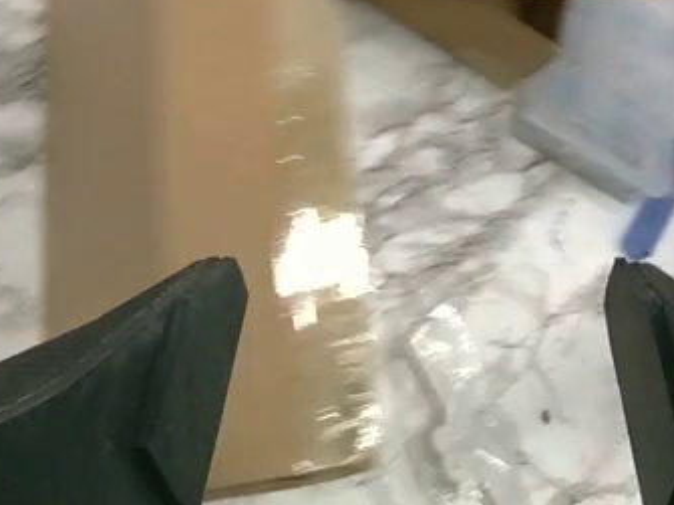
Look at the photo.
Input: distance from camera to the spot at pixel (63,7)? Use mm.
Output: Around 374 millimetres.
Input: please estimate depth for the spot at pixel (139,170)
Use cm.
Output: The camera is 25.2 centimetres from the spot at pixel (139,170).
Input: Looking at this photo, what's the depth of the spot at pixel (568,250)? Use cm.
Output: About 55.1 centimetres from the camera.
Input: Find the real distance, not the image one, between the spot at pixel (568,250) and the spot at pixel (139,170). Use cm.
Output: About 37.5 centimetres apart.
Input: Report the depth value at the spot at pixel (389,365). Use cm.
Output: That's 46.6 centimetres.
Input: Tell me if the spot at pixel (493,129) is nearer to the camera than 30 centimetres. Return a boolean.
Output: false
